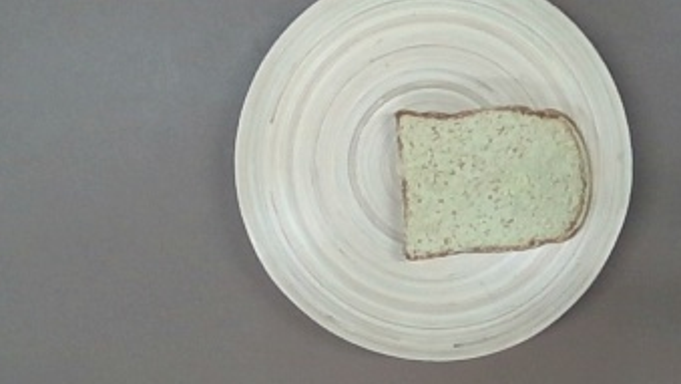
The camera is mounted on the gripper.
Prompt: Real dimensions only: which is smaller, the bread seen at x=493, y=177 or the plate seen at x=412, y=37?
Response: The bread

Prompt: Please state how far the bread seen at x=493, y=177 has to travel left/right, up/down and forward/back, in directions relative to the camera, to get to the plate seen at x=412, y=37.
Response: 0.062 metres to the left, 0.108 metres up, 0.003 metres back

